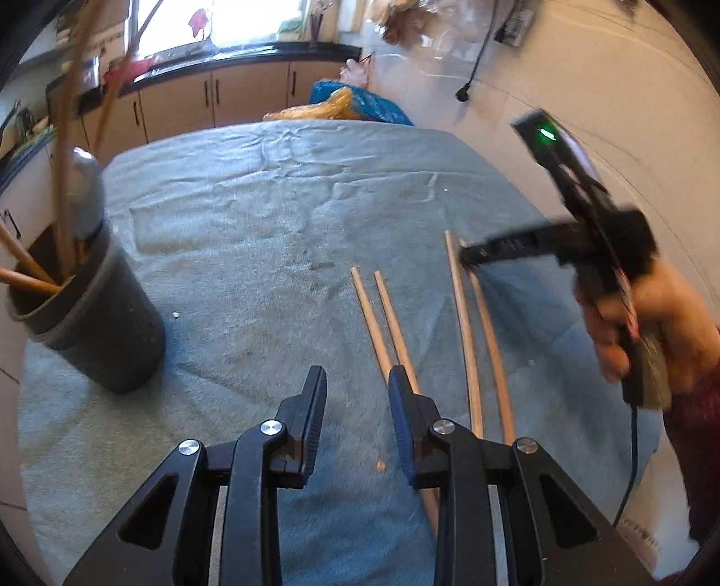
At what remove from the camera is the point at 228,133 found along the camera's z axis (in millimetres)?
368

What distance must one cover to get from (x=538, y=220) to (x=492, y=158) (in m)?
0.28

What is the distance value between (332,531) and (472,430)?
0.11 m

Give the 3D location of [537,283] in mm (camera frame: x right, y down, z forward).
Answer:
(203, -12, 271)

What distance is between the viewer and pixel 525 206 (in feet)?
1.27

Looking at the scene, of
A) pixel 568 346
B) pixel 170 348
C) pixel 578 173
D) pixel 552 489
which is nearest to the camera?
pixel 552 489

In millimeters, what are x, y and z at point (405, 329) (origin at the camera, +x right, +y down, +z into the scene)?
(34, 27, 204)

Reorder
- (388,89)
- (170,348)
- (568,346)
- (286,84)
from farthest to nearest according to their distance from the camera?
(286,84) → (388,89) → (568,346) → (170,348)

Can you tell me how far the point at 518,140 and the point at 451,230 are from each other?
41.1 centimetres

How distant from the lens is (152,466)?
0.354 feet

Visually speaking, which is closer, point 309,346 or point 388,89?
point 309,346

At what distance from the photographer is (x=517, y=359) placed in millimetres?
205

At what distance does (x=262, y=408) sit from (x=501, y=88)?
74.3 centimetres

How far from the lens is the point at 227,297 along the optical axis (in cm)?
19.2

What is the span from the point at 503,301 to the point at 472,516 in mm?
234

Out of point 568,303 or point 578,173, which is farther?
point 568,303

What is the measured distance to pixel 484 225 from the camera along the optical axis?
31.5 centimetres

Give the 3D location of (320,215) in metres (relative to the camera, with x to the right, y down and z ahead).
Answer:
(-0.039, -0.077, 0.267)

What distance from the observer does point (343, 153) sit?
0.36 metres

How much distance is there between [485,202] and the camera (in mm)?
355

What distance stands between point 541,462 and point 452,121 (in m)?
0.82

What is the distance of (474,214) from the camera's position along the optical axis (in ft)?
1.07

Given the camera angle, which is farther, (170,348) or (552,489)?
(170,348)
